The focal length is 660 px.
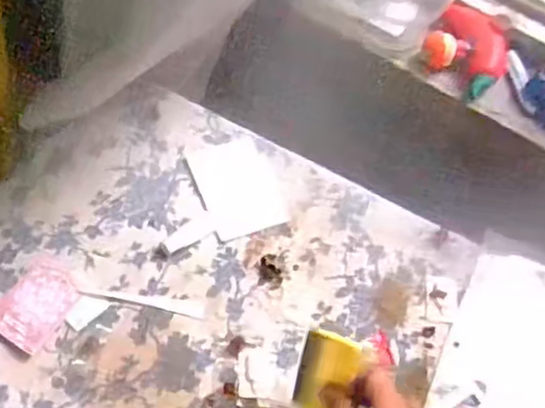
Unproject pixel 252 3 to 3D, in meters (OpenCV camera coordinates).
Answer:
(-0.026, -0.227, 0.780)

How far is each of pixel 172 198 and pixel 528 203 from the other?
374 mm

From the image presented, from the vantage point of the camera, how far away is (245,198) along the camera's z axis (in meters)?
0.713

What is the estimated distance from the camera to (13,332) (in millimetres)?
597

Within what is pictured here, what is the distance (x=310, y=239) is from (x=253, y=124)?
18.7 cm

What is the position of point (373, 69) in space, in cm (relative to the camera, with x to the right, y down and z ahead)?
(10.9, -14.9, 78.5)

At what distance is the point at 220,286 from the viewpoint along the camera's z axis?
667 mm

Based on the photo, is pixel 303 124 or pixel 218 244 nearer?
pixel 218 244

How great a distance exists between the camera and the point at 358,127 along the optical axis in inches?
31.62

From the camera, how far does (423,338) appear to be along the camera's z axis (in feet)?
2.229

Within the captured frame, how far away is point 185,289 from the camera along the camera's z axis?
65.9cm

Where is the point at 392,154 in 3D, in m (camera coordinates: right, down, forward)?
(0.133, -0.055, 0.798)

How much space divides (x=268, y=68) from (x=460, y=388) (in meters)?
0.412

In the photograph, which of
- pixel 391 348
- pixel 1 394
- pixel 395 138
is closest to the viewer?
pixel 1 394

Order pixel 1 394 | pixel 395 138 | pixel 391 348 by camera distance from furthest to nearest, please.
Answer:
pixel 395 138 → pixel 391 348 → pixel 1 394

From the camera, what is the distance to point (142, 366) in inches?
24.18

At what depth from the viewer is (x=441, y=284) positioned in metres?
0.704

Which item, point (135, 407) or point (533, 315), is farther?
point (533, 315)

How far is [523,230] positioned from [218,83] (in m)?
0.376

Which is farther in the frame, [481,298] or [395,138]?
[395,138]

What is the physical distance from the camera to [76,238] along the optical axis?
66.2 cm

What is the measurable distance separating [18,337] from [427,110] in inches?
19.68

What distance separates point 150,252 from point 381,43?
0.348 metres
